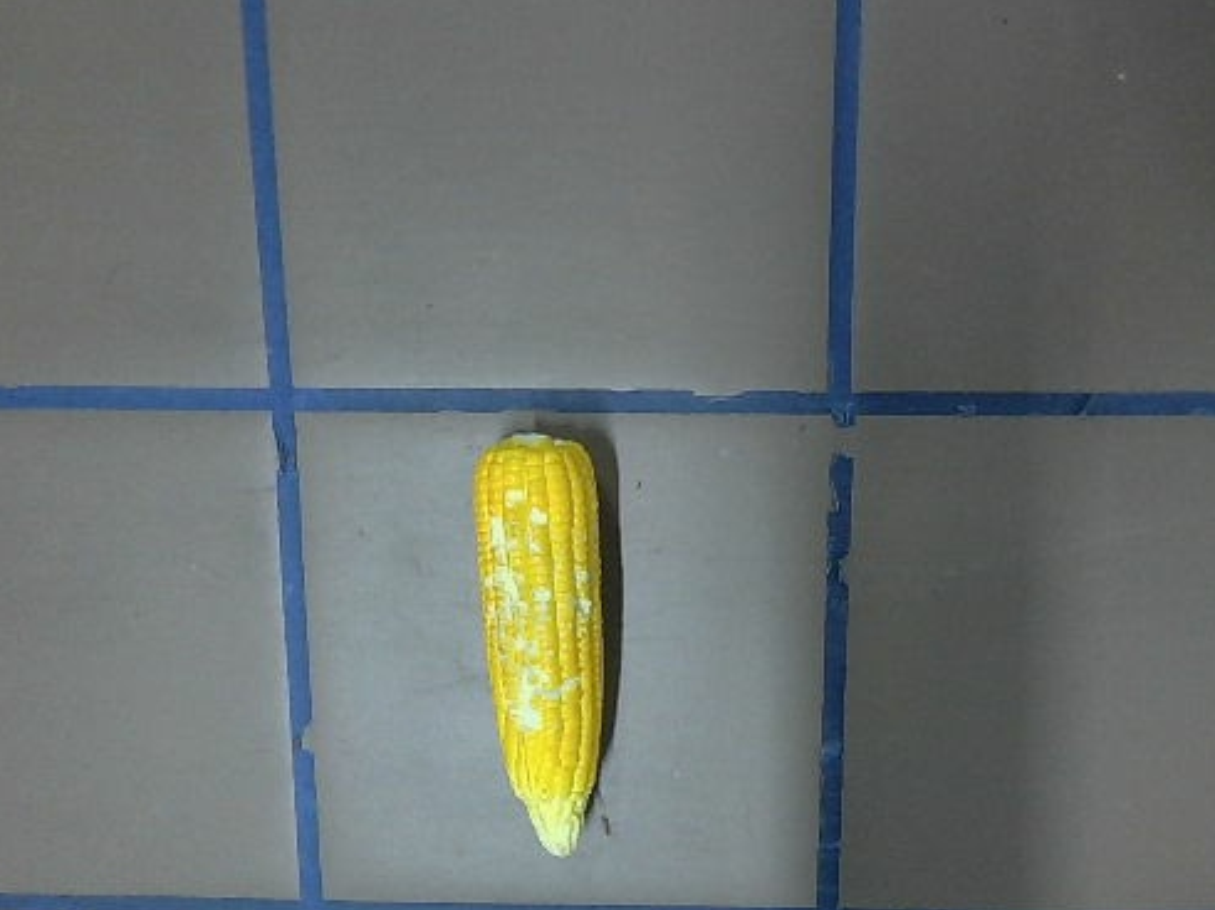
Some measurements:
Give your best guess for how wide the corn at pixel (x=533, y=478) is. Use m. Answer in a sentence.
In reality, the corn at pixel (x=533, y=478) is 0.047 m wide.
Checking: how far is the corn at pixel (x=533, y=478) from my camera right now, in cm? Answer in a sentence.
Relative to the camera, the corn at pixel (x=533, y=478) sits at a depth of 45.8 cm.
